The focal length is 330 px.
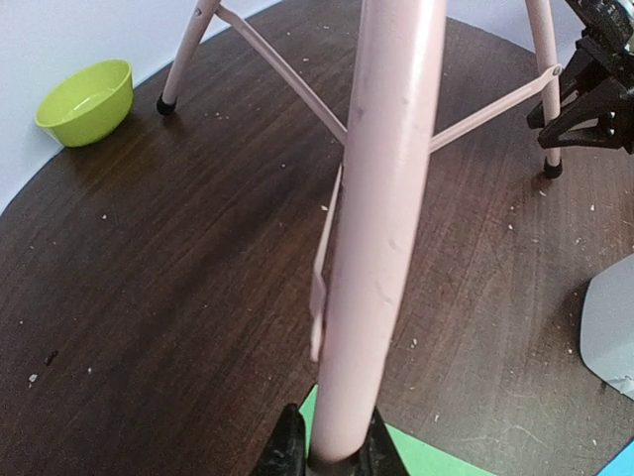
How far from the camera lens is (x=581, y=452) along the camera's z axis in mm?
152

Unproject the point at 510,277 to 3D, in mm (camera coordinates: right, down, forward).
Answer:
(136, 21, 219)

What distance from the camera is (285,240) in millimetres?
227

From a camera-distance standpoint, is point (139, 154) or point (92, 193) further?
point (139, 154)

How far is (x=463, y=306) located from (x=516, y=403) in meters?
0.075

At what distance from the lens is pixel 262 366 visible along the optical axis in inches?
7.22

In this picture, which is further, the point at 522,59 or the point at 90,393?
the point at 522,59

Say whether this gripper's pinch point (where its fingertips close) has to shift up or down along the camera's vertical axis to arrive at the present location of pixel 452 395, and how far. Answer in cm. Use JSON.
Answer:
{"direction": "down", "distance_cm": 3.5}

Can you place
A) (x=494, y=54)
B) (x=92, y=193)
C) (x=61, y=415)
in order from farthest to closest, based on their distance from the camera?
(x=494, y=54) > (x=92, y=193) > (x=61, y=415)

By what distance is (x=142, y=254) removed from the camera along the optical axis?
0.216 metres

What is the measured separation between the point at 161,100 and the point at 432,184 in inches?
10.42

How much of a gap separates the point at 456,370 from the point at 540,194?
0.620 feet

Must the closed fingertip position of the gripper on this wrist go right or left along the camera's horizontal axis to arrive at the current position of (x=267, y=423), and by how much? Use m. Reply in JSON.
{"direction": "left", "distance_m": 0.033}

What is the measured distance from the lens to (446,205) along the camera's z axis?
9.81 inches

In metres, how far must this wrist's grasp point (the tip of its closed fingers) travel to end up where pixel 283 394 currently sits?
0.091

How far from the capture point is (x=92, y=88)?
0.280 m

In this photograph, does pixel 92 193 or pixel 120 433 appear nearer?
pixel 120 433

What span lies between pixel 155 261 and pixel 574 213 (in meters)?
0.360

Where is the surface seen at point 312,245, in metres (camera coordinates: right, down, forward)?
(-0.009, -0.002, 0.225)

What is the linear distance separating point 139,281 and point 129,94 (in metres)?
0.194

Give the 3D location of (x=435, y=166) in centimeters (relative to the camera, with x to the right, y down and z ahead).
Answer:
(9.4, -7.0, 27.0)

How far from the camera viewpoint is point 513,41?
46.5 cm

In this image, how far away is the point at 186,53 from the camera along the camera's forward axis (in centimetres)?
23.3

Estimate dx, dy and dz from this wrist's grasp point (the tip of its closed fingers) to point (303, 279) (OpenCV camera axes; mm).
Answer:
(-15, -33, 120)

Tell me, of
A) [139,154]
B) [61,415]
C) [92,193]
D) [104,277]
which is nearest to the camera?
[61,415]

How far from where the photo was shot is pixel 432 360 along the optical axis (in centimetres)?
18.8

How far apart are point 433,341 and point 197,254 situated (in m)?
0.165
